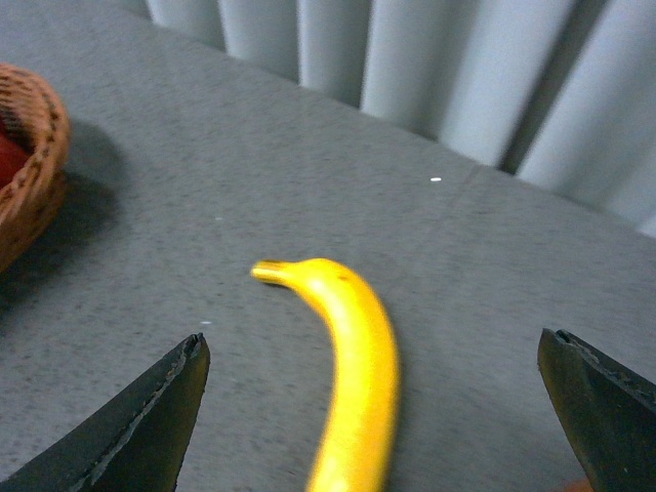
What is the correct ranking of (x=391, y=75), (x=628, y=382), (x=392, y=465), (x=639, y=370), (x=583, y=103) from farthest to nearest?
(x=391, y=75), (x=583, y=103), (x=639, y=370), (x=392, y=465), (x=628, y=382)

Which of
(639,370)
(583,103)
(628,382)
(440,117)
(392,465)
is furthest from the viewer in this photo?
(440,117)

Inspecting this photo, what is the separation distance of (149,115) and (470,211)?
1.116 feet

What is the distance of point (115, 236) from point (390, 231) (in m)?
0.223

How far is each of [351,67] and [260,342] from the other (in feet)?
1.020

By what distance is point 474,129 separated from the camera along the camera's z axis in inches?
15.12

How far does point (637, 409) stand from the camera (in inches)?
2.82

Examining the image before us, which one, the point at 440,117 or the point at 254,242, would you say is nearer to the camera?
the point at 254,242

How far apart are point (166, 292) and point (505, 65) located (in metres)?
0.317

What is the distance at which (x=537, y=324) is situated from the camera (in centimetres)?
28.1

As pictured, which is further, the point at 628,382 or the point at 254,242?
the point at 254,242

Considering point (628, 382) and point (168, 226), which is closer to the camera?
point (628, 382)

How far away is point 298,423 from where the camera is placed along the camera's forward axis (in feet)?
0.792

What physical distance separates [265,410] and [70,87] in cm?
43.8

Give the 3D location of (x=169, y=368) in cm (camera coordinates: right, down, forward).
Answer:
(-3.3, 2.4, 8.5)

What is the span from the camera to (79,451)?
6.3 centimetres

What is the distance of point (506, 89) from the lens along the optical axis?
1.100 ft

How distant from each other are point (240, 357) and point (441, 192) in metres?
0.220

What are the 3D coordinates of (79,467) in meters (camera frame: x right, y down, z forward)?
(-0.037, 0.032, 0.060)

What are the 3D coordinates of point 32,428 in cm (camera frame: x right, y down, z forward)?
(-17.6, 10.6, 24.1)

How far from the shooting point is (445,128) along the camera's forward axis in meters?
0.417

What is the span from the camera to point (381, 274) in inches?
12.08

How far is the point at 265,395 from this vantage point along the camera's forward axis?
0.825 feet
